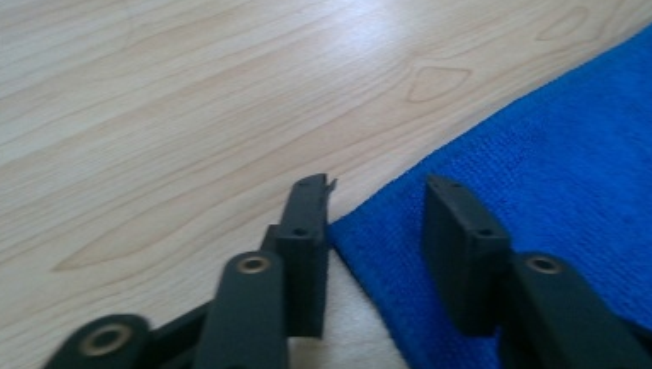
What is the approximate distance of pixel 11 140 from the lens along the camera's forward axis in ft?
0.438

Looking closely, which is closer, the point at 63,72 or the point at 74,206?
the point at 74,206

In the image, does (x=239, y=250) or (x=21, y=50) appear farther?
(x=21, y=50)

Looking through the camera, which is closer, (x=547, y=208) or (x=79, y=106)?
(x=547, y=208)

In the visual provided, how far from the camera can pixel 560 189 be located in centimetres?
10.0

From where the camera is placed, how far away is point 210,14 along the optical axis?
0.166 m

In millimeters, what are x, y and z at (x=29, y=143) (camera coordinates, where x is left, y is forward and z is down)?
(104, 132, -14)

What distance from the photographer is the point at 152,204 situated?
119mm

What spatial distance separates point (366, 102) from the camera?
13.9cm

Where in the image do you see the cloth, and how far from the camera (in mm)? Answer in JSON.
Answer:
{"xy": [574, 167], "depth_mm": 105}

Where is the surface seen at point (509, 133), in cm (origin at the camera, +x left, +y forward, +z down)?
(-5.9, 11.5, -1.6)

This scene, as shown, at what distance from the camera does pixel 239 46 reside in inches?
6.13

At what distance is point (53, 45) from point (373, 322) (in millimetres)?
170

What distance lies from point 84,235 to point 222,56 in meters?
0.084

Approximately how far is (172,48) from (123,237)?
0.084 m

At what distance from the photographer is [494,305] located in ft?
0.236

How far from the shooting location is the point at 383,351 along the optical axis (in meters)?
0.096

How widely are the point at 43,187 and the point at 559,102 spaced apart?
6.91 inches
